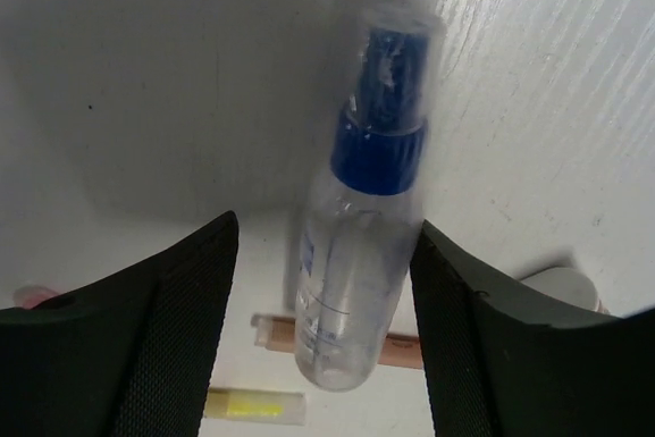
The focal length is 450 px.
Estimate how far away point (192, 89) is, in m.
0.12
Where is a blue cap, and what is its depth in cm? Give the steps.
Position in the image: (381, 124)
Edge pixels: (370, 193), (398, 32)
Apparent span = √((398 − 370)² + (193 − 32)²) = 163 px
Physical span ≈ 4.3 cm
Depth = focal length × physical span / apparent span = 450 × 4.3 / 163 = 11.9 cm
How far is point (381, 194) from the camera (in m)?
0.12
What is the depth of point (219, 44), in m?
0.11
